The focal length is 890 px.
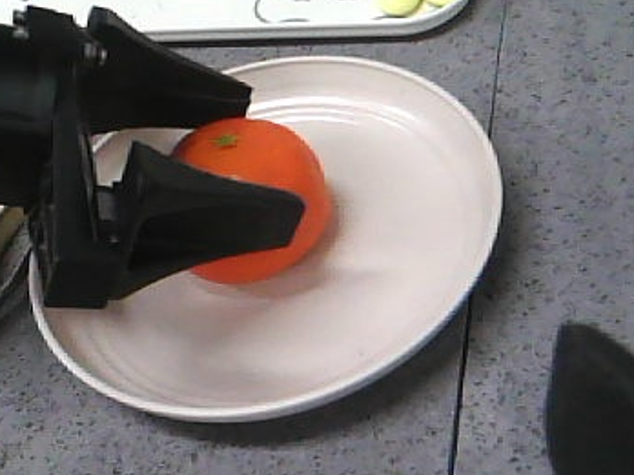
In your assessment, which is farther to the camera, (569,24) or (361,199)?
(569,24)

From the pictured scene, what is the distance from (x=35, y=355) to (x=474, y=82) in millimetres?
235

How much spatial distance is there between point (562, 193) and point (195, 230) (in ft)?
0.51

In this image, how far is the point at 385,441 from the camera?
1.021 ft

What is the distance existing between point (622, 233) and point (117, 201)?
19.1 centimetres

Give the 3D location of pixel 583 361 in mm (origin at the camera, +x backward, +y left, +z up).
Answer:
(-106, -31, -14)

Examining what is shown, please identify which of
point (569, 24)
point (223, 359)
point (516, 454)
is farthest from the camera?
point (569, 24)

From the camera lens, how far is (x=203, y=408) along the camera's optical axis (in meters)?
0.31

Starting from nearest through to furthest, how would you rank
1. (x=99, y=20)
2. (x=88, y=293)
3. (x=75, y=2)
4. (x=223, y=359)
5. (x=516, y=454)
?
1. (x=88, y=293)
2. (x=516, y=454)
3. (x=99, y=20)
4. (x=223, y=359)
5. (x=75, y=2)

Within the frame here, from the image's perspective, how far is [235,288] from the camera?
0.37 m

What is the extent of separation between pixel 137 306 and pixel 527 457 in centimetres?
17.0

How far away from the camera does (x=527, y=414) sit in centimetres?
30.6

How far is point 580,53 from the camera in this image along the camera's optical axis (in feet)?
1.39

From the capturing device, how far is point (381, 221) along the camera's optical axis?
376mm

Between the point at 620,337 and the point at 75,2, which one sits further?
the point at 75,2

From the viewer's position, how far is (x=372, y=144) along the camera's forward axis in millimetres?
408

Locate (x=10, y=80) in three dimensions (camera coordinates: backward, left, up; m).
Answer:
(-0.283, 0.100, 0.051)

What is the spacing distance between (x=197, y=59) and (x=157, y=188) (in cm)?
24.0

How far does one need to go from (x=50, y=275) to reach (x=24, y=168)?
48 mm

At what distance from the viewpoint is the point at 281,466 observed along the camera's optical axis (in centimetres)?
31.4

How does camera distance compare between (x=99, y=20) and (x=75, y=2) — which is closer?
(x=99, y=20)

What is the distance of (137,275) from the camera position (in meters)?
0.30

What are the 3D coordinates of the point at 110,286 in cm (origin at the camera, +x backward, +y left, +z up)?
(-27.5, 6.4, -1.5)
